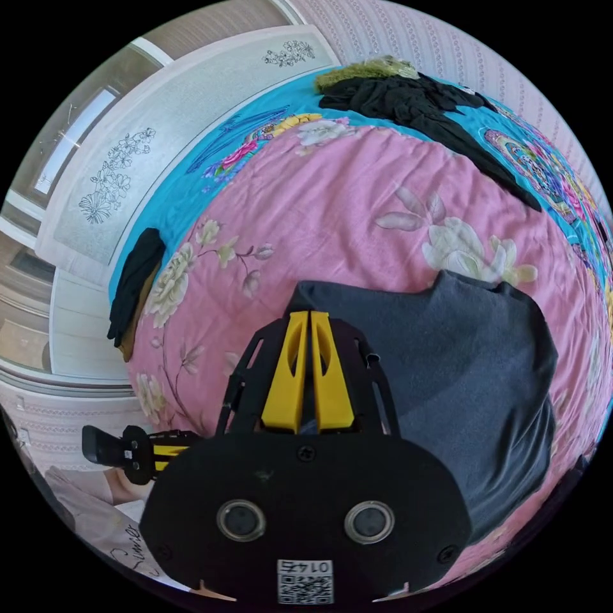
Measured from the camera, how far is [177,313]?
0.279 meters

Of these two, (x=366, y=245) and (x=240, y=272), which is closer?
(x=366, y=245)

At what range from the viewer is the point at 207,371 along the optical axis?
0.226 metres

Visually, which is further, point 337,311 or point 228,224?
point 228,224

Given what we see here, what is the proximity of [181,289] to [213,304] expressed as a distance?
109 mm

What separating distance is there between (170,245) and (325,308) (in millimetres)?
445

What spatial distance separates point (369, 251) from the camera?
0.607 ft

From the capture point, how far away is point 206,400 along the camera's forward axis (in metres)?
0.218

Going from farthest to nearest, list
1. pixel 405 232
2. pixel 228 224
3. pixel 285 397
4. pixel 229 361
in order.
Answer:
pixel 228 224 > pixel 229 361 > pixel 405 232 > pixel 285 397

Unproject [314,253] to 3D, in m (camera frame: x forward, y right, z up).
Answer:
(0.205, 0.008, 0.071)

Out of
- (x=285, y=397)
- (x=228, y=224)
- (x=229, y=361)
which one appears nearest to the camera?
(x=285, y=397)

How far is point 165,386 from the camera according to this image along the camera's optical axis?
9.88 inches

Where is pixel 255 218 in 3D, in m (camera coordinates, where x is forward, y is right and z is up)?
(0.251, -0.082, 0.149)

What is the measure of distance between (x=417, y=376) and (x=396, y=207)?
0.193 metres

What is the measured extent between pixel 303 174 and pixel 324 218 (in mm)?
111

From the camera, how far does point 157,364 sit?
0.266m

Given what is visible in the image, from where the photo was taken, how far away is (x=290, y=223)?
223mm

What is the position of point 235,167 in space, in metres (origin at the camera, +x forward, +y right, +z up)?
(0.348, -0.187, 0.374)

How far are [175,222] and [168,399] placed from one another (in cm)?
44.6

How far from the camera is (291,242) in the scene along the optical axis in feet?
0.713

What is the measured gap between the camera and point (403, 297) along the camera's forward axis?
0.162 meters

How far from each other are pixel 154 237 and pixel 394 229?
0.531 metres
